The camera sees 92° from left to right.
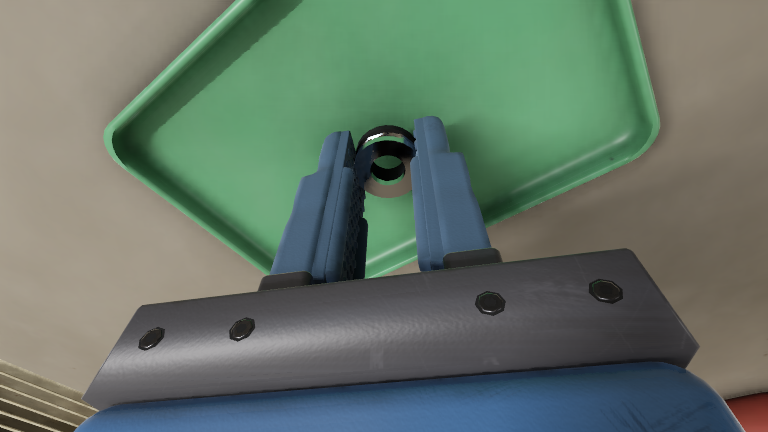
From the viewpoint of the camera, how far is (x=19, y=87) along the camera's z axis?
159 mm

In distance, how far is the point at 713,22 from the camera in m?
0.140

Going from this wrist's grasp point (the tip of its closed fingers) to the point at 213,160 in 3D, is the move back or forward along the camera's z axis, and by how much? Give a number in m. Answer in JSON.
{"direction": "forward", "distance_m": 0.025}

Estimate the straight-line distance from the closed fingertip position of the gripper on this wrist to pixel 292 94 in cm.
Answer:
4.8

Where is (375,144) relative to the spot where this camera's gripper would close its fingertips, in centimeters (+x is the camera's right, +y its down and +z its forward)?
(-0.5, -0.1, -1.6)

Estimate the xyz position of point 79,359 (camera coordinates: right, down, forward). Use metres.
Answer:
(-0.247, 0.116, 0.303)

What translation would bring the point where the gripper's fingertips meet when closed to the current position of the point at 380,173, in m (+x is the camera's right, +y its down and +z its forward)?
(-0.003, 0.007, 0.000)

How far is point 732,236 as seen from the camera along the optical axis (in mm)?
209

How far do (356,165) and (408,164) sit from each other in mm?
20

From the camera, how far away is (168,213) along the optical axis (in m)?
0.203

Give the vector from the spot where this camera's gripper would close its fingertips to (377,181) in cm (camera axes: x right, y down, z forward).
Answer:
(-0.4, 1.1, -0.5)

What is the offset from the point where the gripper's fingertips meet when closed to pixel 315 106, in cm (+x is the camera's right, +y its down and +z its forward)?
(-3.1, -2.2, 0.7)

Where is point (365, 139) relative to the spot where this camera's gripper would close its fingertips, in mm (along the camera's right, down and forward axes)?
(-9, -5, -7)

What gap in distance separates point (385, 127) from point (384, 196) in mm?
27

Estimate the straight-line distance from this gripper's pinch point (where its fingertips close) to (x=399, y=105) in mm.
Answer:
24

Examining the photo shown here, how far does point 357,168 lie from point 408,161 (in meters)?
0.020

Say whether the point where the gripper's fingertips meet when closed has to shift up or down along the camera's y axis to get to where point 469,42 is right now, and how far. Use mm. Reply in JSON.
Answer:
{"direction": "up", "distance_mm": 41}

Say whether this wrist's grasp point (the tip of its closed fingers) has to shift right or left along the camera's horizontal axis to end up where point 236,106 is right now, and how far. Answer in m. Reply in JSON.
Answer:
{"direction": "left", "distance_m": 0.064}

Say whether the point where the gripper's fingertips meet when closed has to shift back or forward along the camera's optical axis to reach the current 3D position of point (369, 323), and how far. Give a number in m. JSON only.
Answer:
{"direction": "back", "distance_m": 0.089}

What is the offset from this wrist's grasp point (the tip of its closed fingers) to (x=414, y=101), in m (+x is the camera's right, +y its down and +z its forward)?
(0.011, -0.023, 0.005)
